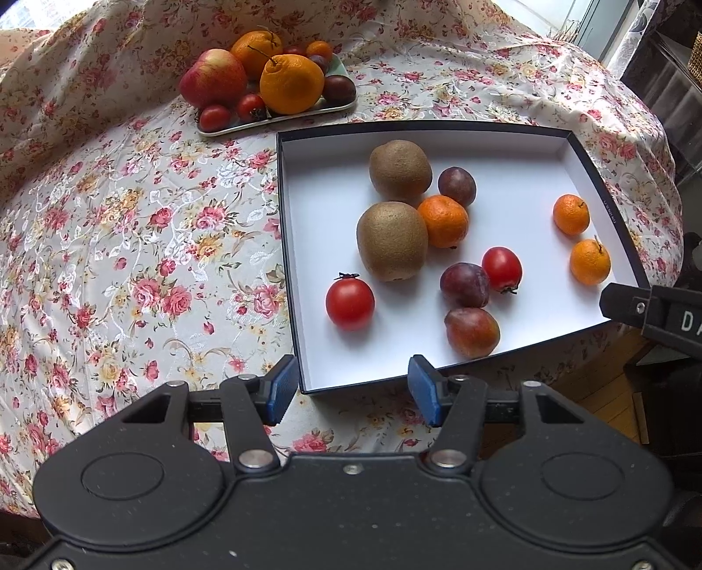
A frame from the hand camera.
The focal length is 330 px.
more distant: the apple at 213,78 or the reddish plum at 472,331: the apple
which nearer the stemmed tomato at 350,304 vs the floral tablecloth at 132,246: the stemmed tomato
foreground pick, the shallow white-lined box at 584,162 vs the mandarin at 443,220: the mandarin
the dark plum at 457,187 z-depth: 10 inches
